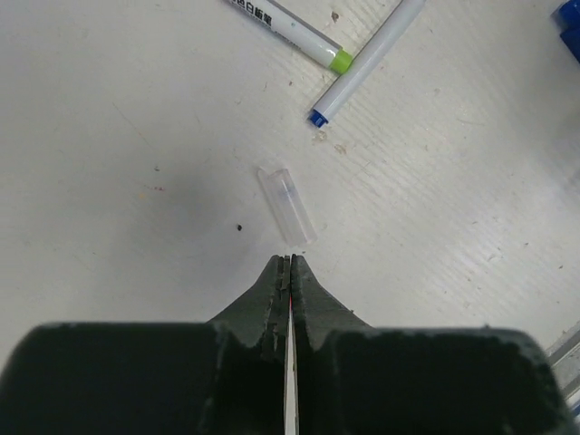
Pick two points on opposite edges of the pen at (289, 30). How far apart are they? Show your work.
Real size ≈ 1.0 cm
Opposite edges: (284, 39), (298, 18)
Apparent size = √((298 − 284)² + (39 − 18)²) = 25 px
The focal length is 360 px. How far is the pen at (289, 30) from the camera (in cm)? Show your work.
Depth = focal length × real size / apparent size = 360 × 1.0 / 25 = 14.4 cm
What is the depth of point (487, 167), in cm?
18.8
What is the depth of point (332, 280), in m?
0.200
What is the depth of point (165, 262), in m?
0.189
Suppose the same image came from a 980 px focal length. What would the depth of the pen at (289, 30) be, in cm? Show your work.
Depth = focal length × real size / apparent size = 980 × 1.0 / 25 = 39.2 cm
